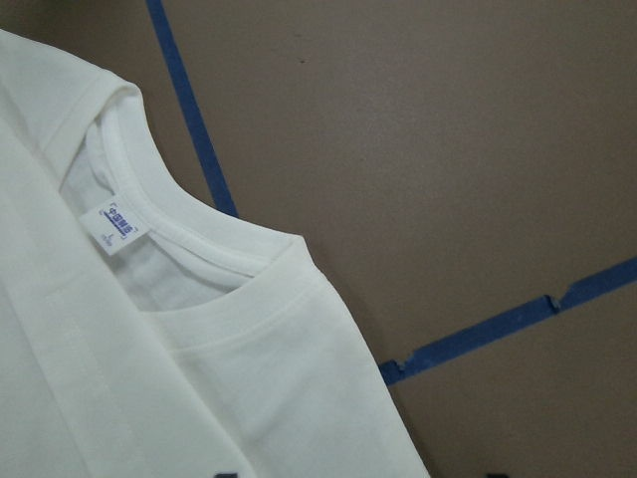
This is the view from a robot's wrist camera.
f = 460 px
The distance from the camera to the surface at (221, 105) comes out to 27.5 cm.
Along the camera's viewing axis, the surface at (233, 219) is 24.3 cm out.
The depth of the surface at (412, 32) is 27.9 cm.
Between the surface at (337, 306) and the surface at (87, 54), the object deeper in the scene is the surface at (87, 54).
